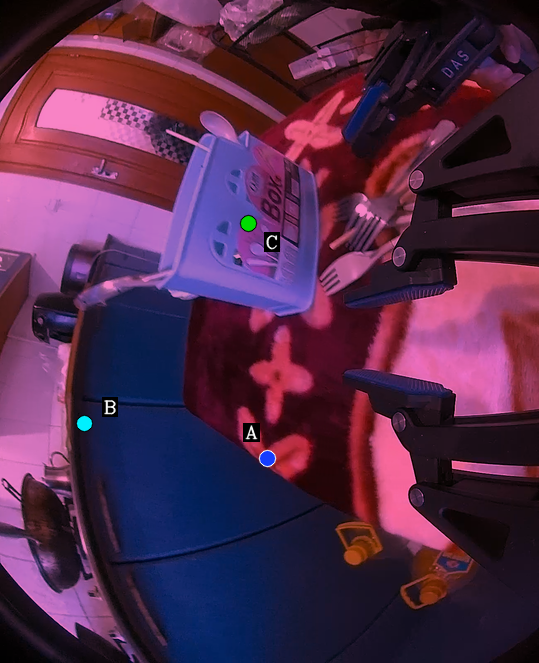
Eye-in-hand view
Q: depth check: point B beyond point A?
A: Yes
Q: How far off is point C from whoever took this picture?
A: Its depth is about 7.9 inches.
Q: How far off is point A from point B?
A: Just about 17.7 inches.
